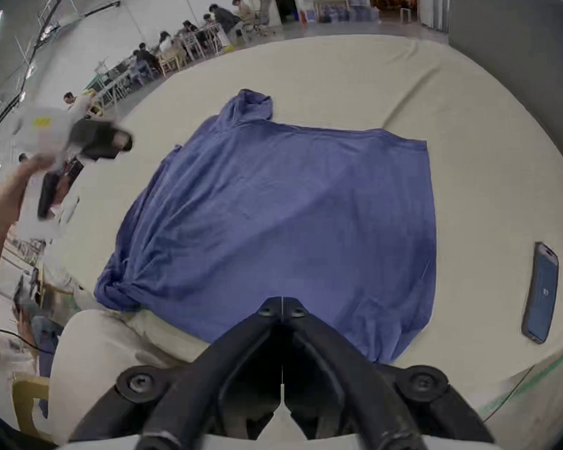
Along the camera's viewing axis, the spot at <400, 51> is 55.1 centimeters out.
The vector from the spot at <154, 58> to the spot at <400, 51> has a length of 613.5 centimeters.
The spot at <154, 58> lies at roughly 348.2 centimeters from the camera.
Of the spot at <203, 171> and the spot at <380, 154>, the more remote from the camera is the spot at <203, 171>.
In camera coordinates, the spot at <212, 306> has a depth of 25.2 centimeters.
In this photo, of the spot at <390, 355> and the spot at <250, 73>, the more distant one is the spot at <250, 73>.
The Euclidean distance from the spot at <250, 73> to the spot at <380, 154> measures 65.8 centimeters.
